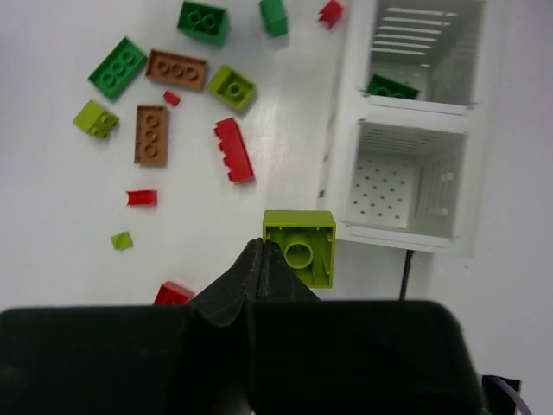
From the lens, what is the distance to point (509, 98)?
0.350 metres

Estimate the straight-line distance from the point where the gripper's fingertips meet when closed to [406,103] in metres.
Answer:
0.156

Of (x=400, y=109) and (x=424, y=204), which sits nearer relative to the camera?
(x=400, y=109)

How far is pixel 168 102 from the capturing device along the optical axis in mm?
372

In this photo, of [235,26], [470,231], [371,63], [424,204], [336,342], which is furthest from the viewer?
[235,26]

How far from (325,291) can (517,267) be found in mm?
201

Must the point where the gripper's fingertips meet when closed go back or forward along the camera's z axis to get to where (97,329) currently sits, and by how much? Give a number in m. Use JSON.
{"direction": "back", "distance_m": 0.117}

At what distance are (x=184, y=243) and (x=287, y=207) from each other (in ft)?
0.394

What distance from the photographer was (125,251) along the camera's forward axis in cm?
37.7

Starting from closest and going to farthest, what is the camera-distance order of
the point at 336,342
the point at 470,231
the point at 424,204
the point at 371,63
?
1. the point at 336,342
2. the point at 470,231
3. the point at 424,204
4. the point at 371,63

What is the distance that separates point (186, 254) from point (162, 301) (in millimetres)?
54

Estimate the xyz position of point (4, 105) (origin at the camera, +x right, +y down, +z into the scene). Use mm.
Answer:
(-314, -116, 383)

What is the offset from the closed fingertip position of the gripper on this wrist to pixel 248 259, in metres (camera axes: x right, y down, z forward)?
(-0.004, 0.000, -0.029)

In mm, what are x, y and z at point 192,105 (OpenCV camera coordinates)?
(-96, -112, 372)

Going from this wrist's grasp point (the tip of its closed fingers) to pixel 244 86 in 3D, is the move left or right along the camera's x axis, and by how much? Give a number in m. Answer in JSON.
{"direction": "left", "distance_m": 0.030}

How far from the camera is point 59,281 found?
381mm

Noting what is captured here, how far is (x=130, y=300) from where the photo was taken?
37.6 cm

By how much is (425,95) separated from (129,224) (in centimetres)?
34.2

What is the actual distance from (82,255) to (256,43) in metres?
0.305

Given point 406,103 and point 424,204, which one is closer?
point 406,103

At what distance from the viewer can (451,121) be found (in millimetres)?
232

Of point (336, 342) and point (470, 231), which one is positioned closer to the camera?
point (336, 342)

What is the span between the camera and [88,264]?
1.243 ft

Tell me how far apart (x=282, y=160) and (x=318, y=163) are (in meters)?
0.039

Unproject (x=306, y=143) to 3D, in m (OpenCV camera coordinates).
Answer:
(0.029, -0.070, 0.366)

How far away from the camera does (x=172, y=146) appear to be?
1.226ft

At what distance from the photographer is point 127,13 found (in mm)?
376
